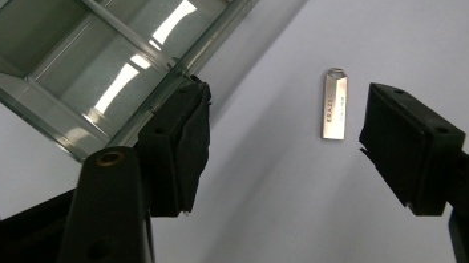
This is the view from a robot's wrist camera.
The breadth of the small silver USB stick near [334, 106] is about 0.013 m.
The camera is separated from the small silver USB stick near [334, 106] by 0.157 m.
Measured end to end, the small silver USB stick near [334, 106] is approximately 0.039 m.
